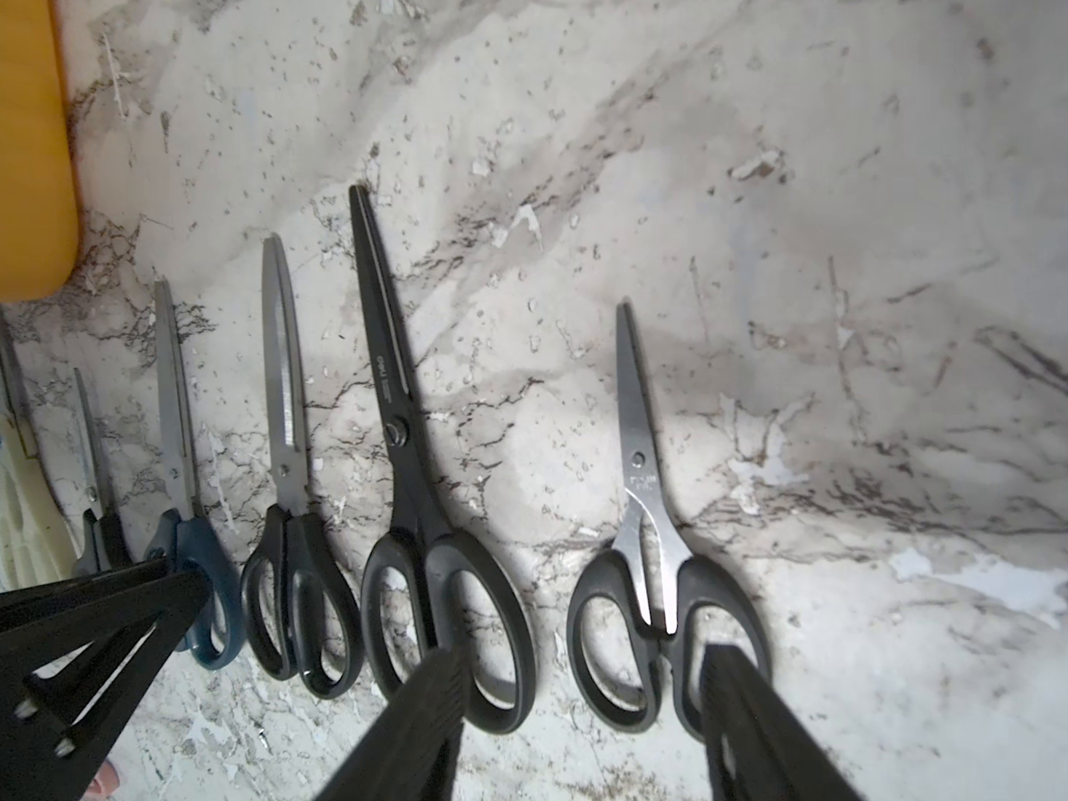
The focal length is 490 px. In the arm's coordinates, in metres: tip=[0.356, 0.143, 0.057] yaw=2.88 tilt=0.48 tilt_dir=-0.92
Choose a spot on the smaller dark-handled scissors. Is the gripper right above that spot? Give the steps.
Smaller dark-handled scissors: at (699, 585)
Where the gripper would land: (639, 561)
Gap right in the image ≈ 0.017 m
Gap up in the image ≈ -0.002 m
Image right, in the arm's axes = (cos(yaw), sin(yaw)) = (cos(2.88), sin(2.88)) = (-0.966, 0.259)
Image up, in the arm's axes = (-sin(yaw), cos(yaw)) = (-0.259, -0.966)
Move = gap right × image right + gap up × image up = 0.017 × (-0.966, 0.259) + (-0.002) × (-0.259, -0.966) = (-0.016, 0.006) m
Target = tip + move = (0.356, 0.143) + (-0.016, 0.006) = (0.340, 0.149) m
Distance to move = √((-0.016)² + 0.006²) = 0.017 m
Lined up (within 0.02 m)? 0.017 < 0.02, so yes
